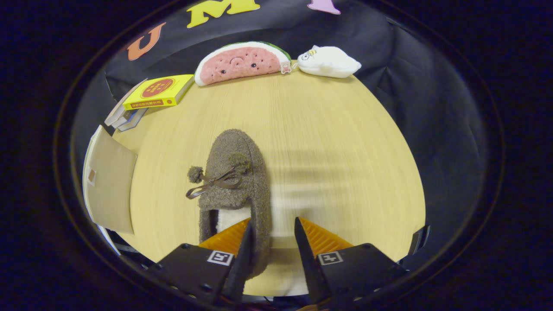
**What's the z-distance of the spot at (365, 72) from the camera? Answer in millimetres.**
Depth: 557 mm.

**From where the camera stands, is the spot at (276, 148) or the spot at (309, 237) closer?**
Closer: the spot at (309, 237)

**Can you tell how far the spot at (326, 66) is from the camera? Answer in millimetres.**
I'd say 301 mm.

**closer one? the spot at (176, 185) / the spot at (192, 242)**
Closer: the spot at (192, 242)

